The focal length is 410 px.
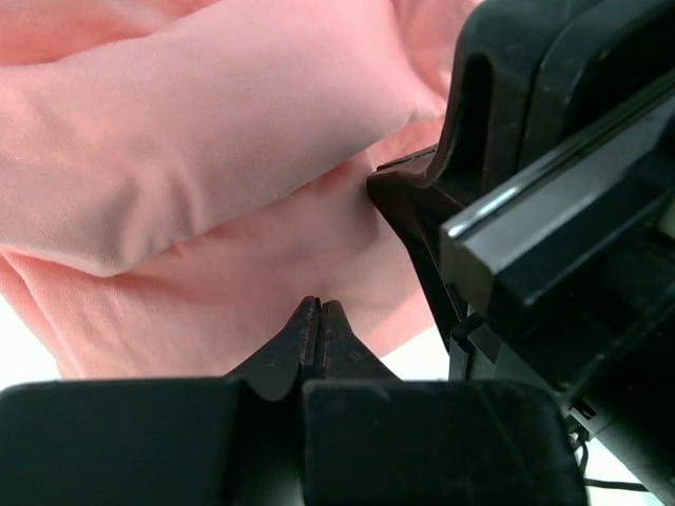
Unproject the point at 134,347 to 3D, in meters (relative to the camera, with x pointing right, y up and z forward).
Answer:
(-0.068, -0.029, 0.136)

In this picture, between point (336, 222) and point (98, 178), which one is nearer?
point (98, 178)

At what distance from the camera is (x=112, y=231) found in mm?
117

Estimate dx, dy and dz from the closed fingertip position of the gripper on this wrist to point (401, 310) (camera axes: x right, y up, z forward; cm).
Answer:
(3.4, -0.8, 4.5)

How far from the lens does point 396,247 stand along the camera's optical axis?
181mm

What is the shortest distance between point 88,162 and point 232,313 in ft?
0.215

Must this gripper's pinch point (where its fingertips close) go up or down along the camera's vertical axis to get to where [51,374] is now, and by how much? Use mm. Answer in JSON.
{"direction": "down", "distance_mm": 27}

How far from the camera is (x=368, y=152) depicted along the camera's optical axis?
0.531 ft

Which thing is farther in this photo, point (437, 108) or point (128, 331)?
point (437, 108)

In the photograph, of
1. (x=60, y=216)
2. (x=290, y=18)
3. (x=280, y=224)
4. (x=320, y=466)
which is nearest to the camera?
(x=320, y=466)

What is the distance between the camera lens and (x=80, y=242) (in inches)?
4.41

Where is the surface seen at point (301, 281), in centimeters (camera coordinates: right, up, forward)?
(-1.5, -0.9, 16.0)

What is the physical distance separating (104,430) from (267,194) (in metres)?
0.106

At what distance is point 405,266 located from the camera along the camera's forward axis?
7.35 inches

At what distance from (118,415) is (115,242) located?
100 millimetres

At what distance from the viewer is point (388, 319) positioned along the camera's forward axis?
0.629 ft

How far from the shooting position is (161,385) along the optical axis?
3.4 cm

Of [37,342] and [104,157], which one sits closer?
[104,157]

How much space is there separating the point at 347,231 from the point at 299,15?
7.6 cm

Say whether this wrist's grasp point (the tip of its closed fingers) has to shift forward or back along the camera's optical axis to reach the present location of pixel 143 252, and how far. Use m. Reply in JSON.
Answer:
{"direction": "back", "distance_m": 0.024}

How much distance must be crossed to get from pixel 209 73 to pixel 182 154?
24mm

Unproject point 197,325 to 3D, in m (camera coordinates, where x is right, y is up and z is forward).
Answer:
(-0.049, -0.023, 0.143)

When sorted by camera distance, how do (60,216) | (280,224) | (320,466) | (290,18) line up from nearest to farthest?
(320,466)
(60,216)
(290,18)
(280,224)

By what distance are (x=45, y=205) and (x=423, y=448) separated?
0.116 metres

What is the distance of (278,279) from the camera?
0.507 ft

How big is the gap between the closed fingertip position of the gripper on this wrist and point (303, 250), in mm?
22

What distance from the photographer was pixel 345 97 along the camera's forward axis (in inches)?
5.23
